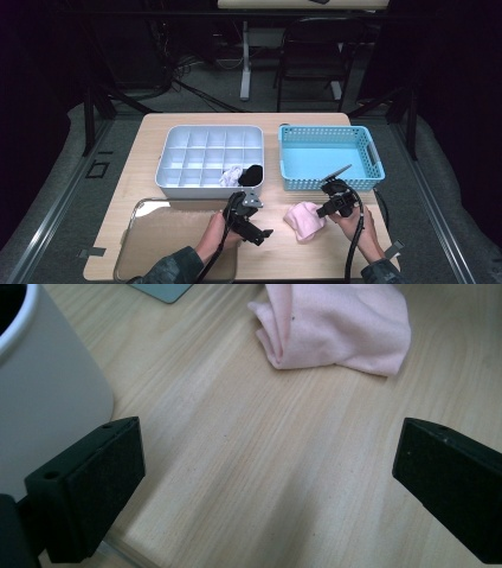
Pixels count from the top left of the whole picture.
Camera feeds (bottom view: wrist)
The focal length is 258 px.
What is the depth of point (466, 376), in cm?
17.8
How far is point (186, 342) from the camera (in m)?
0.17
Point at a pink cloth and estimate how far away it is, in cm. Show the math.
Location: (338, 329)
Endpoints: (258, 330), (410, 330)
Size in pixels = 410 - 258 = 152 px
Actual size ~ 9.6 cm
Depth = focal length * actual size / size in pixels = 258 * 9.6 / 152 = 16.3 cm
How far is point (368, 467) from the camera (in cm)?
14.7
